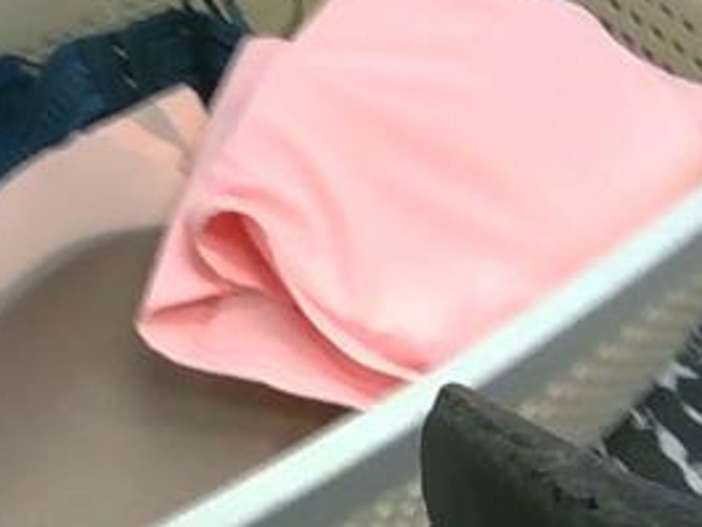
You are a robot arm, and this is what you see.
**Question:** How far back from the lens is the spot at pixel x=385, y=176?
**Answer:** About 36.3 cm.

**Question:** Which of the spot at pixel x=83, y=242 or the spot at pixel x=690, y=385 is the shorter distance from the camera?
**Answer:** The spot at pixel x=83, y=242.

**Question:** camera to the spot at pixel x=351, y=215 distance pls
**Answer:** About 35.5 cm.

**Question:** From this vantage point, how far off is the spot at pixel x=531, y=242?
**Answer:** About 35.4 cm.

**Question:** Distance from the spot at pixel x=690, y=385 to the spot at pixel x=83, y=242?
**Answer:** About 26.6 cm.

**Question:** What's the distance to the spot at pixel x=131, y=485 from the camera position?
**Answer:** About 31.9 cm.

**Question:** Please report the distance between the lens and the spot at pixel x=313, y=133.
**Answer:** About 36.1 cm.

**Question:** Distance of the spot at pixel x=313, y=133 relative to the spot at pixel x=131, y=485?
**Answer:** About 12.2 cm.

